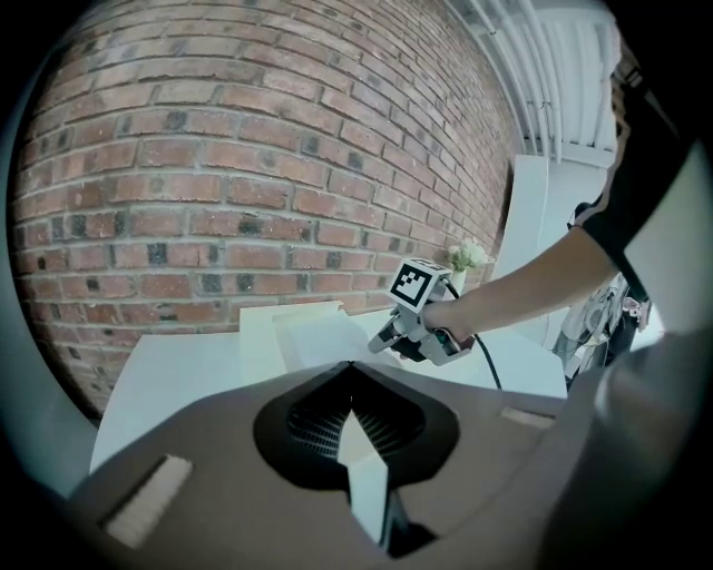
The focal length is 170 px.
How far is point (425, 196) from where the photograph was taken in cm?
49.5

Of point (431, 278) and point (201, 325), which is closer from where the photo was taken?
point (431, 278)

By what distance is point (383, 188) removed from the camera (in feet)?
1.322

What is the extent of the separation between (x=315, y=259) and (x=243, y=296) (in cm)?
17.7

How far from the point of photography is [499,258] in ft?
3.487

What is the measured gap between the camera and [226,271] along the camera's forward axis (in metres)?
0.280

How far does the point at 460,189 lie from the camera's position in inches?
23.61

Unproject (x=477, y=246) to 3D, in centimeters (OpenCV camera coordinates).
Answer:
(50.5, -14.7, 58.9)

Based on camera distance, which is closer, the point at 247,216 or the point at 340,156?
the point at 247,216

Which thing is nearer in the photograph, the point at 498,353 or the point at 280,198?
the point at 280,198

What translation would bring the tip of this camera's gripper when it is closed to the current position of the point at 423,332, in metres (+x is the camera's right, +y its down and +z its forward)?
(0.092, 0.018, 0.115)

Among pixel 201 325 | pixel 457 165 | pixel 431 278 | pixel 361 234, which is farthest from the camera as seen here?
pixel 457 165

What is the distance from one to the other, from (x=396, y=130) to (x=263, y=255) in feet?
1.514

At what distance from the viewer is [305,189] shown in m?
0.307

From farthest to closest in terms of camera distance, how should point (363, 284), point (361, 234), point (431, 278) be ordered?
point (363, 284) → point (361, 234) → point (431, 278)

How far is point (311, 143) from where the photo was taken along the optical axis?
0.273 meters

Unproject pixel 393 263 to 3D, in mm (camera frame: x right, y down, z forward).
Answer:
(127, -62, 525)

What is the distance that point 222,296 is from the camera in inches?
11.38

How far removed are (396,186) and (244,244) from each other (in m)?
0.403

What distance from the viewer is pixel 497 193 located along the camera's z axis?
2.878 feet

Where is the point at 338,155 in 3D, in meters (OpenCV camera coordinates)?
(-0.034, -0.275, 0.310)

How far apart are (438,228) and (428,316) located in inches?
19.31

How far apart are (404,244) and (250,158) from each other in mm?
466

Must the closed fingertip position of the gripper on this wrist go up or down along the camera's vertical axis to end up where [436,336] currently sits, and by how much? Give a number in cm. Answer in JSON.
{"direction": "down", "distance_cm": 2.5}

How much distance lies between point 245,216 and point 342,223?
207 millimetres

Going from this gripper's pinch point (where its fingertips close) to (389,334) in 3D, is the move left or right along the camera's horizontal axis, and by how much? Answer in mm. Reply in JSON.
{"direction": "right", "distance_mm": 52}

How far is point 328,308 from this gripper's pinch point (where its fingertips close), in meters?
0.332
